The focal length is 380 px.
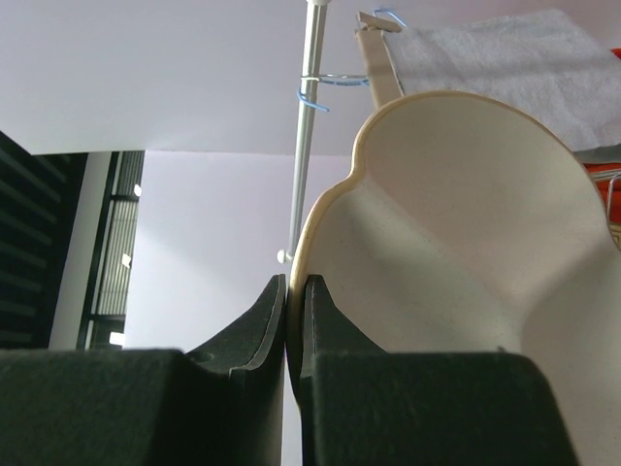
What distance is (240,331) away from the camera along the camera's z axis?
90mm

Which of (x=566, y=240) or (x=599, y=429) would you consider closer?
(x=599, y=429)

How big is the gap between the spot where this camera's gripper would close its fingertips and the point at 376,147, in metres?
0.075

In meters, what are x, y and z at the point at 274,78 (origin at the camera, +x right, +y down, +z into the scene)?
(-0.074, -0.298, 0.722)

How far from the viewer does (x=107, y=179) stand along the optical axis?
2.945m

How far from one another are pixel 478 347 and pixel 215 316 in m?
0.752

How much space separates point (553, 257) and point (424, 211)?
0.079 m

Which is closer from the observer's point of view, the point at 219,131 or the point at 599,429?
the point at 599,429

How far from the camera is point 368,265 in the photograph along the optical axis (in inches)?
6.91

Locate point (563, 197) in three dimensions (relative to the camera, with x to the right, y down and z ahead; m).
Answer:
(0.136, -0.020, 0.205)

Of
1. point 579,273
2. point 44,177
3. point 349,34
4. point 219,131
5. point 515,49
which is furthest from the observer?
point 44,177

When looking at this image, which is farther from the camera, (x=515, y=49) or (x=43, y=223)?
(x=43, y=223)

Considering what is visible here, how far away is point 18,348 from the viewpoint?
2.250 meters

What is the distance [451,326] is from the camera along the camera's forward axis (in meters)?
0.191

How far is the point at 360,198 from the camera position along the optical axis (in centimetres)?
16.8

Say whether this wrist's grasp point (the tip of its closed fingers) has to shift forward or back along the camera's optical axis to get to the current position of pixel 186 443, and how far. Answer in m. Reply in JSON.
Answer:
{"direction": "back", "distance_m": 0.113}

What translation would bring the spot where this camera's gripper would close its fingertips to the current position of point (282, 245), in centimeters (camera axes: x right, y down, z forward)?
(-6.7, 0.5, 78.0)

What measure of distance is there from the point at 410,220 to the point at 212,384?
16.0cm

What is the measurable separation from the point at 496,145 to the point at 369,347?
16.5 cm

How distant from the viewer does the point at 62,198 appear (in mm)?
2647

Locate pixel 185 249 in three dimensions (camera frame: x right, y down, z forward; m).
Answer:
(-0.303, 0.036, 0.906)

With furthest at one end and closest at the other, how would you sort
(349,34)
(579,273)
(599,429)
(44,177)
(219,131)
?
(44,177)
(219,131)
(349,34)
(579,273)
(599,429)

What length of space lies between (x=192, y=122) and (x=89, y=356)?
89.3 centimetres

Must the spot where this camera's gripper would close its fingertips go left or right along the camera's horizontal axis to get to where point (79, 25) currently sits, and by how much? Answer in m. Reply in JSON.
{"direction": "left", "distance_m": 0.361}

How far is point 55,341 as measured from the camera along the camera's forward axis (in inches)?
98.34

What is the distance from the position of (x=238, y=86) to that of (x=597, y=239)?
2.240 ft

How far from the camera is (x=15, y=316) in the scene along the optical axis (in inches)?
87.18
